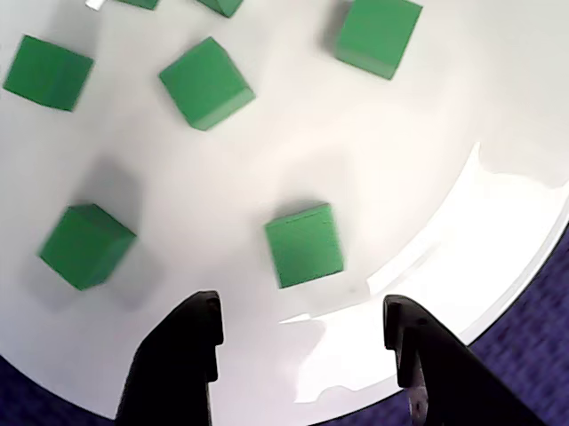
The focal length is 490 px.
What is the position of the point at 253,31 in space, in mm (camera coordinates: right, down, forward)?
(-26, -72, 183)

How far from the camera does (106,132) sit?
18.8cm

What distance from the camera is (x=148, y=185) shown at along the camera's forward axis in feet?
0.623

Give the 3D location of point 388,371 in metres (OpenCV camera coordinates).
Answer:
(0.028, 0.065, 0.185)

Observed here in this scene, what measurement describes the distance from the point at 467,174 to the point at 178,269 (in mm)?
120

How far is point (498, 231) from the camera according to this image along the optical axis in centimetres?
18.4

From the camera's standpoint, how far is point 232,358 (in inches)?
7.33

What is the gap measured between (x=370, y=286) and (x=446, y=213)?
0.041 m

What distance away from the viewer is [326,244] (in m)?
0.161

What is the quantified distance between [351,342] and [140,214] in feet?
0.327

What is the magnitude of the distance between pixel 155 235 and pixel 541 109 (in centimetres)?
16.8

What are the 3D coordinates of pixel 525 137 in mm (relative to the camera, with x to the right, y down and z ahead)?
(84, -30, 181)

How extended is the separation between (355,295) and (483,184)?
6.7 centimetres

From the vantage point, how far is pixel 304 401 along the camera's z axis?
0.185 metres

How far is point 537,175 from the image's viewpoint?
18.2 cm

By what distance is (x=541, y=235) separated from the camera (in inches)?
7.27

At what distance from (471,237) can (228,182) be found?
3.86 inches

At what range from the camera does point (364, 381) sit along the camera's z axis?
7.29 inches
